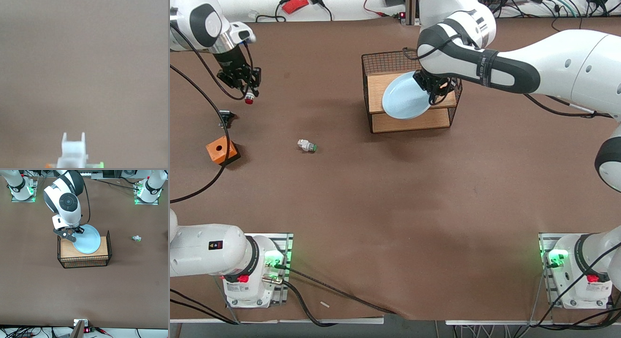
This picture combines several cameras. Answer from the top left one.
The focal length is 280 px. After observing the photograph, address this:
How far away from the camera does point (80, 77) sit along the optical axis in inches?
12.44

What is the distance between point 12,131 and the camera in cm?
33.8

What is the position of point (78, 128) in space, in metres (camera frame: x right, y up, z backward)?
(-0.006, -0.053, -0.337)

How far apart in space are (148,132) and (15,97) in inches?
6.41

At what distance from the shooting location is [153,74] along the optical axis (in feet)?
1.032

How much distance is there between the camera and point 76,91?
0.321 metres

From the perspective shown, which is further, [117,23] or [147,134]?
[147,134]

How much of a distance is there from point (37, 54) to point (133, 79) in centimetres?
10.8

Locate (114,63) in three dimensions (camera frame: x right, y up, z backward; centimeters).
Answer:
(3.3, 2.2, -31.1)

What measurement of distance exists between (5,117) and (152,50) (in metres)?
0.184

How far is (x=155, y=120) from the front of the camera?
0.334 meters

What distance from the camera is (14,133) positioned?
339mm

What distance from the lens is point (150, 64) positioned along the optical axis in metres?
0.311

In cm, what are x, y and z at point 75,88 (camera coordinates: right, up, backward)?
(-1.0, -0.6, -32.0)

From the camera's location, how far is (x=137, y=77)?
12.44 inches

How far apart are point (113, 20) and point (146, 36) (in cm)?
3.9

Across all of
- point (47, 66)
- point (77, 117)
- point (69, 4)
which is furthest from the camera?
point (77, 117)

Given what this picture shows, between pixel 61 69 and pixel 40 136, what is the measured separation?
88 mm

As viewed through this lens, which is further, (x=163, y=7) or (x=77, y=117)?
(x=77, y=117)

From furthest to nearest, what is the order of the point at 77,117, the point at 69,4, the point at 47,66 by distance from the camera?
the point at 77,117 → the point at 47,66 → the point at 69,4

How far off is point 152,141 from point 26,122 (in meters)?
0.154

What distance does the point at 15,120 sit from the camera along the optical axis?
333mm

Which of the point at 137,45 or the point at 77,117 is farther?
the point at 77,117
